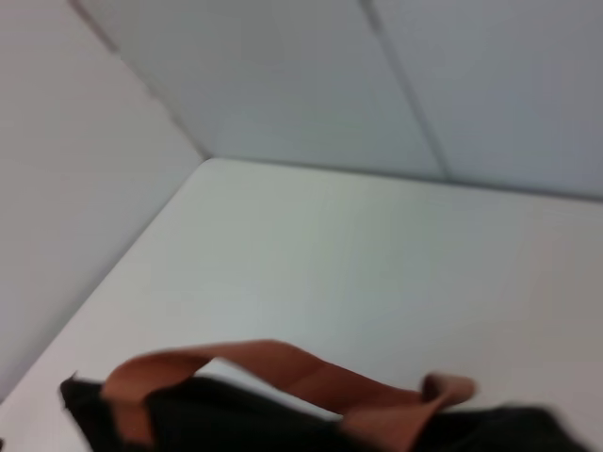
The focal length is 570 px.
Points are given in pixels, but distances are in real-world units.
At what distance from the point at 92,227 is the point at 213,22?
0.34 m

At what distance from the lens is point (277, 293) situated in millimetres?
555

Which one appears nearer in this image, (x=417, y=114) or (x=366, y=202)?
(x=417, y=114)

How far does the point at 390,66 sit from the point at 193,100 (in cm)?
31.1

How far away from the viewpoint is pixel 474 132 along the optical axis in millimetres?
443

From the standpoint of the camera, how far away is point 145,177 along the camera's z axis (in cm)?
76.6

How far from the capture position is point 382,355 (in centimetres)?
44.8

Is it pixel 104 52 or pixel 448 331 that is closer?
pixel 448 331

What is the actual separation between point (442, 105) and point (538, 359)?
0.20 m

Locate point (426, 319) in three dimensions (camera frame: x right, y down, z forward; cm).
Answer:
(9.3, 7.3, 44.8)

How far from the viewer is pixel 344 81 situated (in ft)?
1.57

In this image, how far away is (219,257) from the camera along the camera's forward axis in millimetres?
641

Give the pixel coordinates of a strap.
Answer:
(284, 362)

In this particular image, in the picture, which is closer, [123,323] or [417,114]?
[417,114]

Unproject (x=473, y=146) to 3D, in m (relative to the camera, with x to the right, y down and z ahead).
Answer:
(0.132, -0.065, 0.459)

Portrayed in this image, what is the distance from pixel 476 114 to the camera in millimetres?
424

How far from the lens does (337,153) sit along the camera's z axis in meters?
0.59

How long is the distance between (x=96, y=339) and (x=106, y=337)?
16mm
